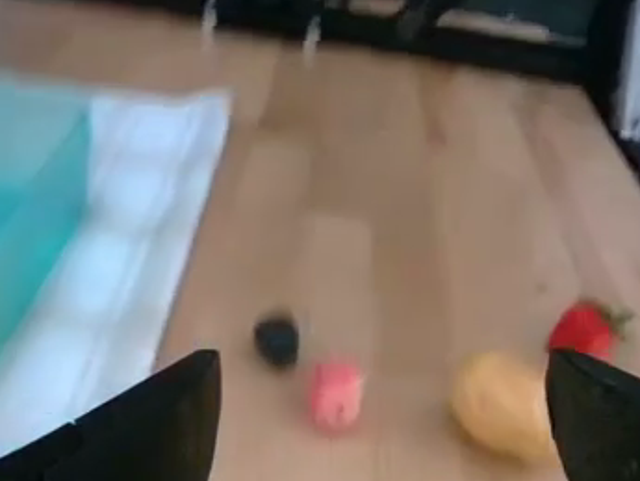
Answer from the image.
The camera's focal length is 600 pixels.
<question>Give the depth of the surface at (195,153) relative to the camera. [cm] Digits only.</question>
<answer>42.0</answer>
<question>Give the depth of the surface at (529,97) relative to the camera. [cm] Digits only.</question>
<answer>61.7</answer>
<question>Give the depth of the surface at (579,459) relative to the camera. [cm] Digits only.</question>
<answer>8.5</answer>
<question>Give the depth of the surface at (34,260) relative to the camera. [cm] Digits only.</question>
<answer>29.4</answer>
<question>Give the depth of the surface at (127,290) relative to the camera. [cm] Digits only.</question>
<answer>31.5</answer>
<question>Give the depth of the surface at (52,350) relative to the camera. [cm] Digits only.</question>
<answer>27.8</answer>
